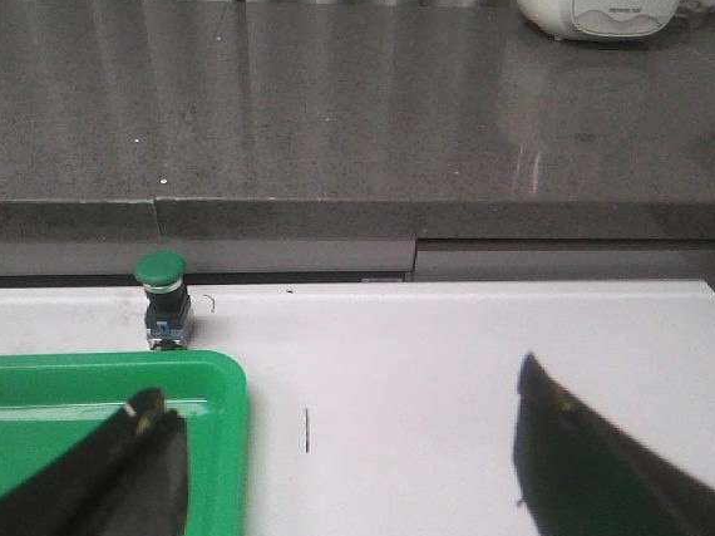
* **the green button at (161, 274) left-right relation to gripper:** left
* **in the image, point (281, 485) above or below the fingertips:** below
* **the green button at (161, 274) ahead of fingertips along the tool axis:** 33.4 cm
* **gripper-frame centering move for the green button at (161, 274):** 13.5 cm to the left, 10.3 cm down
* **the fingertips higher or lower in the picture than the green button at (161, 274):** lower
